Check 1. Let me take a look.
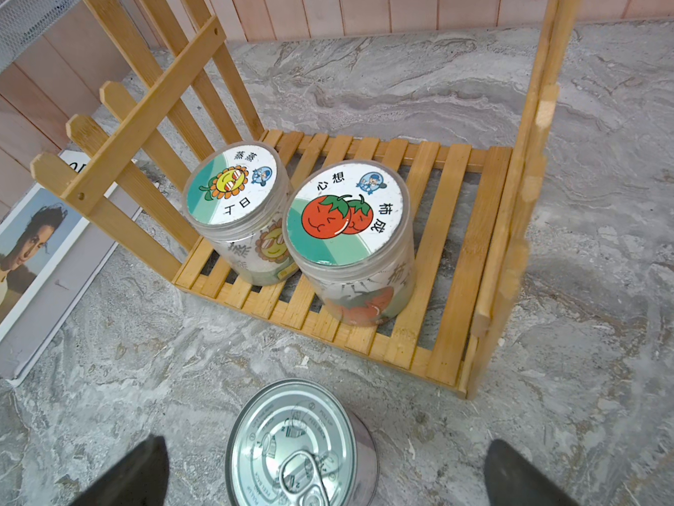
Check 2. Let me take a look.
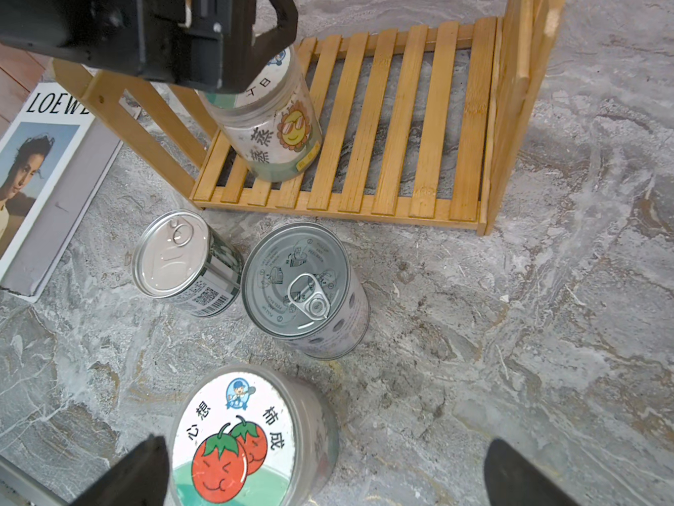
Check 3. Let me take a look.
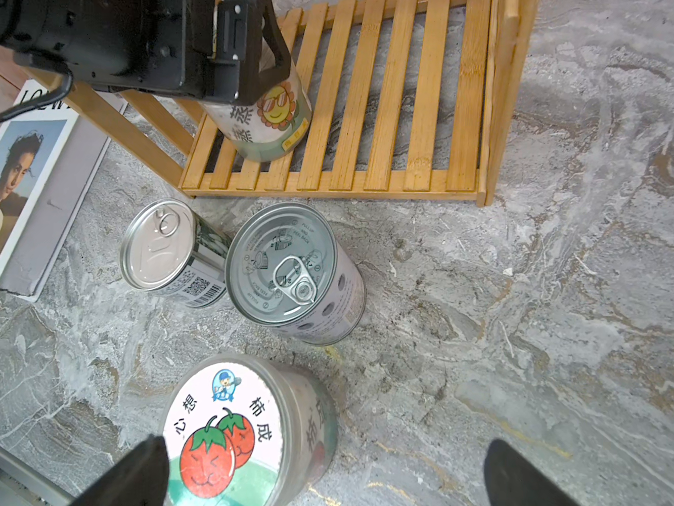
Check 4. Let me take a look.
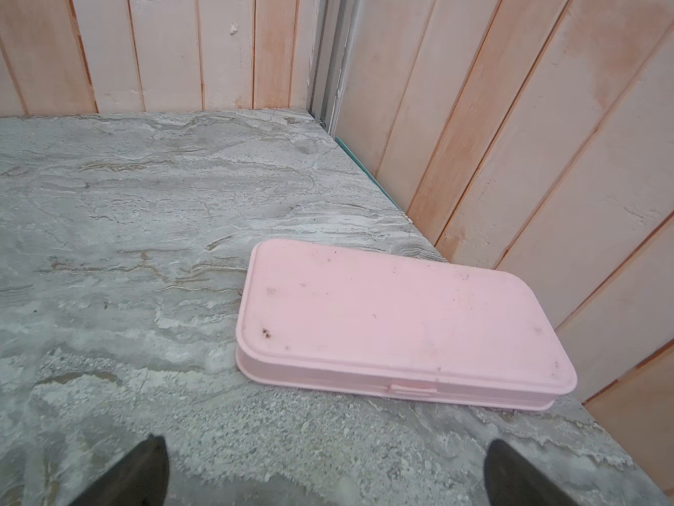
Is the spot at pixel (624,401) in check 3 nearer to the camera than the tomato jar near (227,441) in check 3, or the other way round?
tomato jar near (227,441) in check 3
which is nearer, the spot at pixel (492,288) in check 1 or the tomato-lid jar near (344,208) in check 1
spot at pixel (492,288) in check 1
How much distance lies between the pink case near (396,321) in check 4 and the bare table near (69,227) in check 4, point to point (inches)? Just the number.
9.7
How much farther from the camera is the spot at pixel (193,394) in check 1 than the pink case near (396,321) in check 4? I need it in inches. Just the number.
3.6
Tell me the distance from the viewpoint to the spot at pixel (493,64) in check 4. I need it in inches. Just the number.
11.7
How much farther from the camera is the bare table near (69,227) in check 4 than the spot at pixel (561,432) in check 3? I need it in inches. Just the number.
1.6
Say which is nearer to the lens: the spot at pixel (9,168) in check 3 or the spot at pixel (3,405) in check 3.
spot at pixel (3,405) in check 3
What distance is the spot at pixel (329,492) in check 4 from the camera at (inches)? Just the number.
6.4
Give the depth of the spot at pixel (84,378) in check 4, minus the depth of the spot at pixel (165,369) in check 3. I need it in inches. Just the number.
-5.0
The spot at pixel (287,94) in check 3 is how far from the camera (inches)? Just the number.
10.9
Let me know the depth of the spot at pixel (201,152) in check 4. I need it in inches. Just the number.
14.1
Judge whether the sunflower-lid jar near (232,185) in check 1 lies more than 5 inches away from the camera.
yes
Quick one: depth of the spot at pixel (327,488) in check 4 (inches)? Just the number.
6.4
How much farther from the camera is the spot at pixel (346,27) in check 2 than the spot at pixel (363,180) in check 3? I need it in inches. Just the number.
5.7
